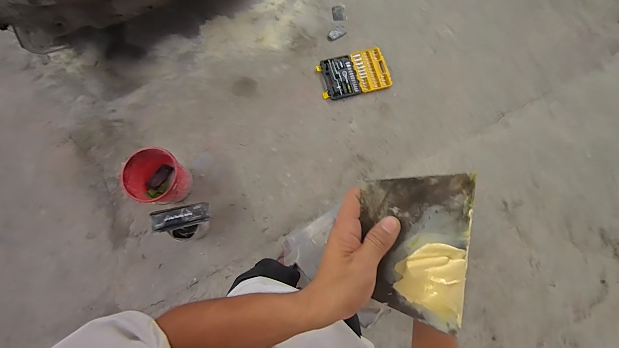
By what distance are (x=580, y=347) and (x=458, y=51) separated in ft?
5.821

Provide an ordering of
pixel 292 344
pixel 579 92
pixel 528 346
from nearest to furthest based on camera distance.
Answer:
pixel 292 344 < pixel 528 346 < pixel 579 92

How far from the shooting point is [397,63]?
1757mm

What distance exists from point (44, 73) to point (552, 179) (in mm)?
3184

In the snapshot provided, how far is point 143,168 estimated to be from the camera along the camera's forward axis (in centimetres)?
138.0

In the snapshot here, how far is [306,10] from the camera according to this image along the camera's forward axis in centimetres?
183.7

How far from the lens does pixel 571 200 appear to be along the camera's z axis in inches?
59.79

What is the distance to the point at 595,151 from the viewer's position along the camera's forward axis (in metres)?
1.691

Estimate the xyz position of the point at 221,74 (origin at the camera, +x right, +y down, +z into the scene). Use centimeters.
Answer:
(-53.8, -60.9, 165.1)

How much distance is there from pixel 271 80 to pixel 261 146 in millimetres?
443

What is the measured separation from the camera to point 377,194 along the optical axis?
26.9 cm

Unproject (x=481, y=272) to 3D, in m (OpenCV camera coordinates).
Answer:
(0.878, 0.504, 1.382)

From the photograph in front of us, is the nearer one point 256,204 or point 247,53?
point 256,204

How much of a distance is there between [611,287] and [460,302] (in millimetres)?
1929

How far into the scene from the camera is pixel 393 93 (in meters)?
1.723

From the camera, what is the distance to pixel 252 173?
1.502 m

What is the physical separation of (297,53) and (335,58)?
10.00 inches

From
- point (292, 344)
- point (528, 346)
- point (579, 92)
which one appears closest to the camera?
point (292, 344)

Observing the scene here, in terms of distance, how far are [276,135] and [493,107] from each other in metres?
1.353

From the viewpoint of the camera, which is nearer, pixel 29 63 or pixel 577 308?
pixel 577 308

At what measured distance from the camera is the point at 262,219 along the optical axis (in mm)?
1485

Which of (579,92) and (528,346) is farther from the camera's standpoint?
(579,92)

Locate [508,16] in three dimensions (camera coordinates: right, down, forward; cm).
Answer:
(131.6, -104.0, 178.9)
